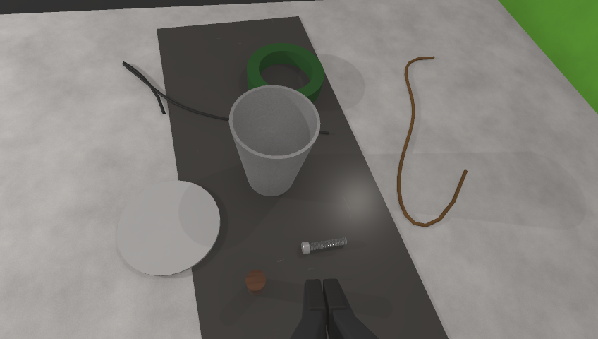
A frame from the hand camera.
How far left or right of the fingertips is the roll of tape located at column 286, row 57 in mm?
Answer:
Left by 25mm
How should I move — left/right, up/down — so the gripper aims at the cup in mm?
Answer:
Left by 36mm; up by 84mm
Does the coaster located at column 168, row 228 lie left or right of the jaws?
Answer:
Left
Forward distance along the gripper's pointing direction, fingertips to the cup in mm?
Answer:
~200mm
